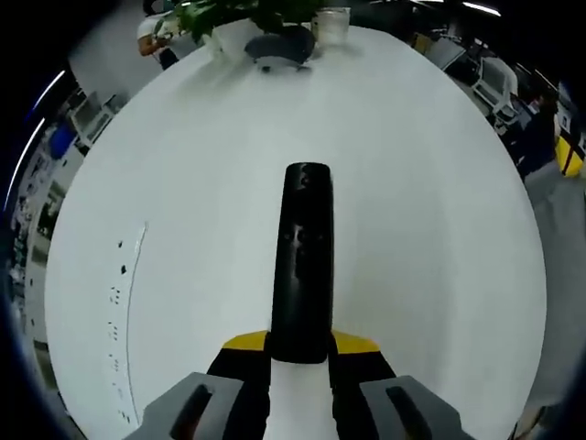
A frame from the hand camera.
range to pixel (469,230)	14.8 centimetres
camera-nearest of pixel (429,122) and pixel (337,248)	Pixel (337,248)
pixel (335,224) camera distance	15.5 centimetres
